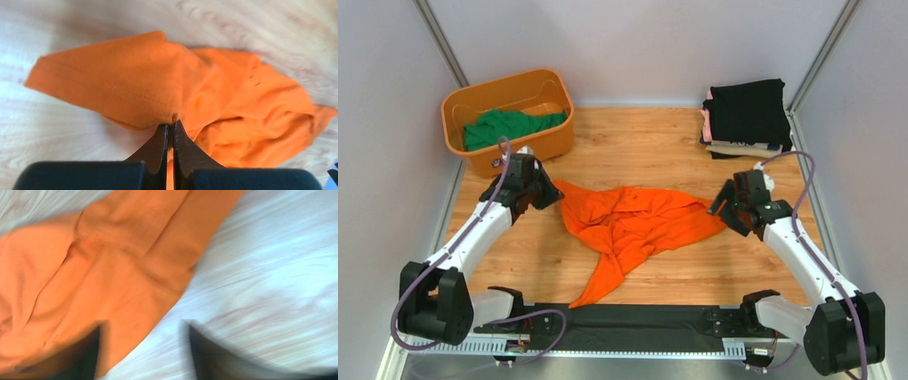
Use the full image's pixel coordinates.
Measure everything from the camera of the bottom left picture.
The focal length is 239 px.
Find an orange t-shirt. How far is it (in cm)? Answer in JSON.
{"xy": [107, 270], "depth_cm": 24.1}
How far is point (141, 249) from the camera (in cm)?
21.5
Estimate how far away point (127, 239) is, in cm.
21.6
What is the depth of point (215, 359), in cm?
8.6
